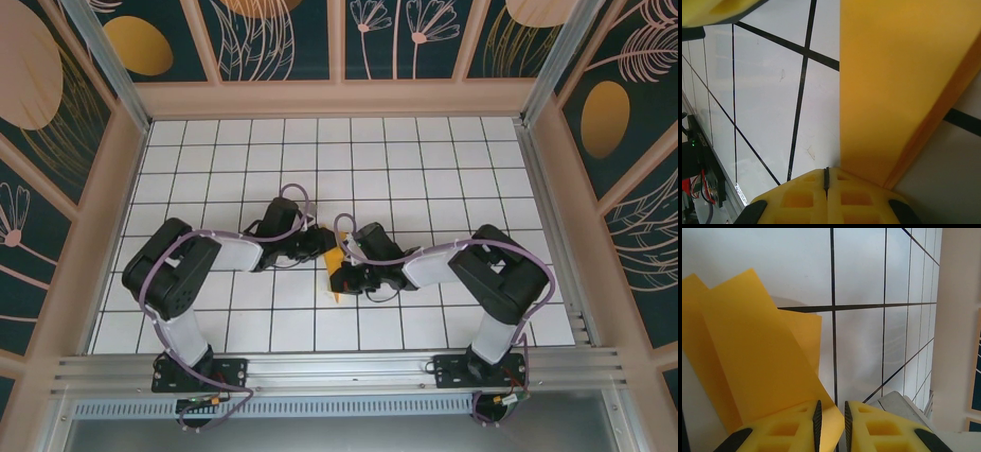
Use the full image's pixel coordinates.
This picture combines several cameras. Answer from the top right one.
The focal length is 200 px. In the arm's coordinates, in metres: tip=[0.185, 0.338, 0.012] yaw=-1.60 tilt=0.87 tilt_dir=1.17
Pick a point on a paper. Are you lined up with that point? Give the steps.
Paper: pixel (897, 76)
Where the gripper would land if lowered vertically: (834, 176)
Offset right in the picture ≈ 0.034 m
Offset up in the picture ≈ 0.049 m
Picture right, in the arm's axes = (cos(yaw), sin(yaw)) = (cos(-1.60), sin(-1.60)) = (-0.029, -1.000)
Picture up, in the arm's axes = (-sin(yaw), cos(yaw)) = (1.000, -0.029)
Move = offset right × picture right + offset up × picture up = 0.034 × (-0.029, -1.000) + 0.049 × (1.000, -0.029) = (0.048, -0.035) m
Target = tip + move = (0.185, 0.338) + (0.048, -0.035) = (0.233, 0.303) m
Distance to move = √(0.048² + (-0.035)²) = 0.059 m
Lined up (within 0.02 m)? 0.059 ≥ 0.02, so no
